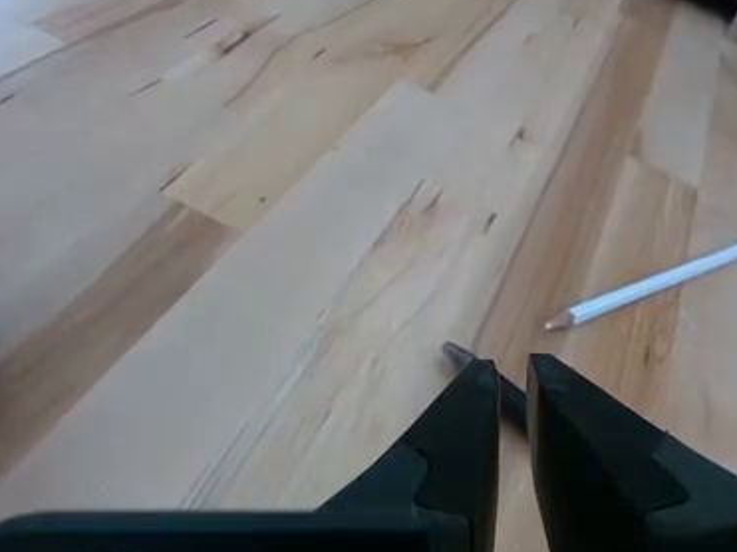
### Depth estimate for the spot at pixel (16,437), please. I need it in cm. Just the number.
19.3

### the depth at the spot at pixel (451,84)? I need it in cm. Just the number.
36.4

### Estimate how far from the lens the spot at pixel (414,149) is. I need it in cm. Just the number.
31.6

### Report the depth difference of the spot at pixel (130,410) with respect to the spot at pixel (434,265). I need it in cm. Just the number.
-6.4

